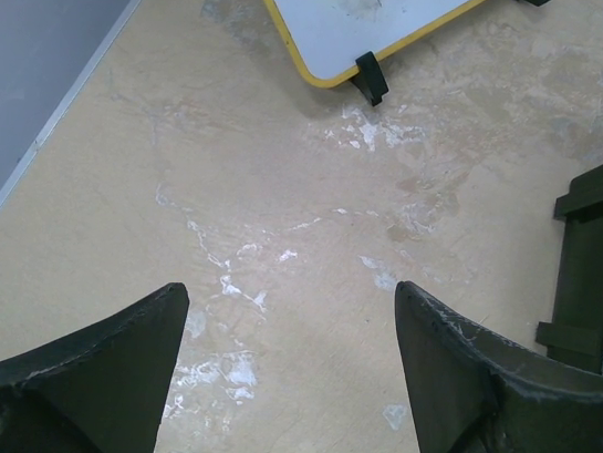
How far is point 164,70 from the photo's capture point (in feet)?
1.148

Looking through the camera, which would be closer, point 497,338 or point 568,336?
point 497,338

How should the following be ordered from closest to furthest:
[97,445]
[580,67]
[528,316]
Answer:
[97,445] → [528,316] → [580,67]

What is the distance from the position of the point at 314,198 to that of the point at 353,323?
95 mm

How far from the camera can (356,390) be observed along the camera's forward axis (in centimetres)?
30.0

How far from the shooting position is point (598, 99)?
1.042ft

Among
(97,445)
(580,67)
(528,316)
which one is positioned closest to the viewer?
(97,445)

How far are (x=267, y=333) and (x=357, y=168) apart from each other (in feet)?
0.454

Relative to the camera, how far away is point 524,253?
30.5 cm

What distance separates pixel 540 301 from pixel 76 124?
37.9cm

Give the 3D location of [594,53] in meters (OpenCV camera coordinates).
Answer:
(0.228, -0.134, 0.323)

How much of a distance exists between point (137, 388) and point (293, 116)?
263 millimetres

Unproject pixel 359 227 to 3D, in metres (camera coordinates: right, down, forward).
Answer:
(0.043, 0.001, 0.317)

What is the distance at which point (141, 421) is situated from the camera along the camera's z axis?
0.356ft

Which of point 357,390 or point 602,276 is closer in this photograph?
point 602,276

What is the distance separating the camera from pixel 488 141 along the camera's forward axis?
0.319 meters

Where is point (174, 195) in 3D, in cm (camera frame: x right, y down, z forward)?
(-9.8, -2.4, 33.3)

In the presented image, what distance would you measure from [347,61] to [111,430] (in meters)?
0.272

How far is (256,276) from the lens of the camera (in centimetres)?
31.8

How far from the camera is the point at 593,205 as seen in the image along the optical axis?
262 mm

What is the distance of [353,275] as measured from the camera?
12.29 inches

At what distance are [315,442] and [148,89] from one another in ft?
0.973

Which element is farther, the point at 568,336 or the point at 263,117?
the point at 263,117
